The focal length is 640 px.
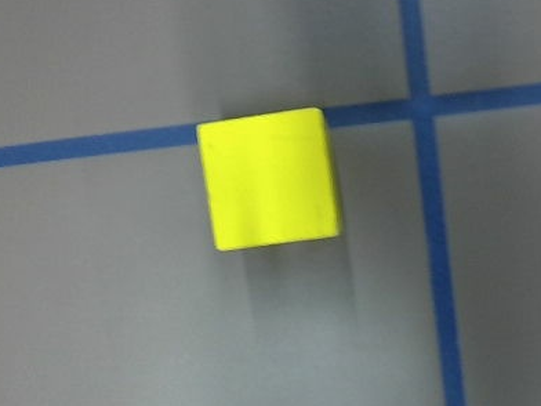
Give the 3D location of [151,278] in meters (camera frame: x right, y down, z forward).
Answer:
(-0.054, 0.034, 0.296)

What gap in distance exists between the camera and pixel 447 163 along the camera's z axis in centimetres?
27.5

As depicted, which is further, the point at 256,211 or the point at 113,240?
the point at 113,240

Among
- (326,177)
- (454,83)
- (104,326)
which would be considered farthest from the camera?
(104,326)

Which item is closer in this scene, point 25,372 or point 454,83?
point 454,83

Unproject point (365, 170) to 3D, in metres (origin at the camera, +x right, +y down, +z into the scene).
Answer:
(0.042, -0.014, 0.281)

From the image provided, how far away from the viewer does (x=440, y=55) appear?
0.277 metres

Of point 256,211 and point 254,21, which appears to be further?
point 254,21

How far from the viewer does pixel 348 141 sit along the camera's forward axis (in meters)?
0.284

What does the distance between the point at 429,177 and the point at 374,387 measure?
0.096 meters

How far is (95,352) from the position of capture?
299mm

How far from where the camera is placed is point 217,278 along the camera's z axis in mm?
291

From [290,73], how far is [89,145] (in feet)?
0.318

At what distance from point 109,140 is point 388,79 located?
0.420 ft

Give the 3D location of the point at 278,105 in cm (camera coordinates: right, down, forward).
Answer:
(0.4, -4.3, 28.8)

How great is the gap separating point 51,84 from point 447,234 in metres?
0.190

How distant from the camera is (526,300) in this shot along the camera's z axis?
26.7cm

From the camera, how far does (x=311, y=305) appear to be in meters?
0.283

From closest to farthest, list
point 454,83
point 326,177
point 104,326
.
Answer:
point 326,177 < point 454,83 < point 104,326

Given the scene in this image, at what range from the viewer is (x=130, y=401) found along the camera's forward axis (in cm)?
29.5

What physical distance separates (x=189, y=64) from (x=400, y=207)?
0.114 metres

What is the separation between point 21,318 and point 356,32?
7.85 inches

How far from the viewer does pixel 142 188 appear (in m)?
0.297
